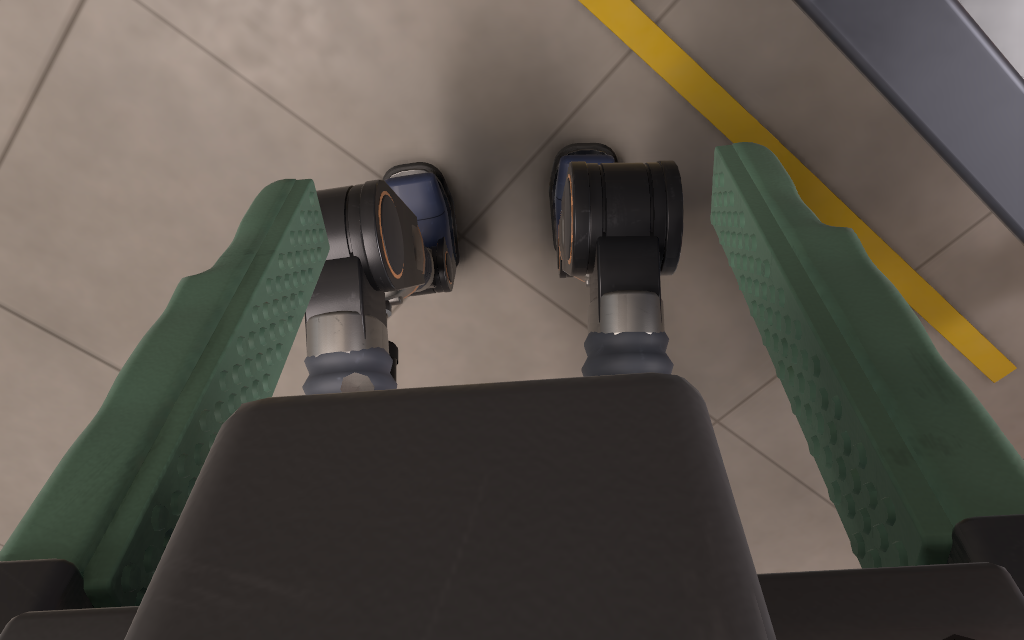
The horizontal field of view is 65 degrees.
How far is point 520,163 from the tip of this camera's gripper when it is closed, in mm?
1045

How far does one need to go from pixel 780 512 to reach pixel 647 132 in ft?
2.848

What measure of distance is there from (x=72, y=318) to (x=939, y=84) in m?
1.383

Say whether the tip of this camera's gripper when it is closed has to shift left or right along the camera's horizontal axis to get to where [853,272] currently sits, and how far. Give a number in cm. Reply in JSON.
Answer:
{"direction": "right", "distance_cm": 4.9}

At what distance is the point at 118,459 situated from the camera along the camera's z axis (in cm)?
9.6

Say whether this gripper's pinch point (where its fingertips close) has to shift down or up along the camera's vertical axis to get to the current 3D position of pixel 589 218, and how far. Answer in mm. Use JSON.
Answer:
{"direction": "up", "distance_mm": 68}

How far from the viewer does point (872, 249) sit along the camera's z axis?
1.263 meters

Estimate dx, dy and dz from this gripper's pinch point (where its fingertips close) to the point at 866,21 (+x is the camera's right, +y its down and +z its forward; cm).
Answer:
(13.4, -8.8, 13.7)

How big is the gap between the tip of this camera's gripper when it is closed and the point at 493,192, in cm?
106.5

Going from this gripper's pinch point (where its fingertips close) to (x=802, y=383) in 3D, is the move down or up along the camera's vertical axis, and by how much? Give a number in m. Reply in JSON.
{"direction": "down", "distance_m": 0.034}

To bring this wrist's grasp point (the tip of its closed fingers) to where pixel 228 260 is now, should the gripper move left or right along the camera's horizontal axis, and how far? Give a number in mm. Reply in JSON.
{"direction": "left", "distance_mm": 49}

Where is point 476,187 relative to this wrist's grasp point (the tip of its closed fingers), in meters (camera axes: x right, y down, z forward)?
(-0.054, -0.176, 1.047)

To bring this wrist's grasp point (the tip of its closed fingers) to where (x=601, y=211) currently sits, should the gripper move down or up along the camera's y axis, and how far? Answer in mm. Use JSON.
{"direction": "up", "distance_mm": 75}

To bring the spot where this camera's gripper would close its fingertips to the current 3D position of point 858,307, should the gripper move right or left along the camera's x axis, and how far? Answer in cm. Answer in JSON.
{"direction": "right", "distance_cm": 4.6}

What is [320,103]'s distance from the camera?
114.1 centimetres

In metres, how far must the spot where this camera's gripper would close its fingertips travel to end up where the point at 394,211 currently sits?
0.672

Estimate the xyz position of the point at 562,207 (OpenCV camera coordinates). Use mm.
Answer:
(57, -128, 909)

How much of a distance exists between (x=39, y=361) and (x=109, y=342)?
0.463ft

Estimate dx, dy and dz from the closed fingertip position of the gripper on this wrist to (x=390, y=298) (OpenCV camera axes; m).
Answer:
(-0.139, 0.001, 0.747)

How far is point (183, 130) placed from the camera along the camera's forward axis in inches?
45.86
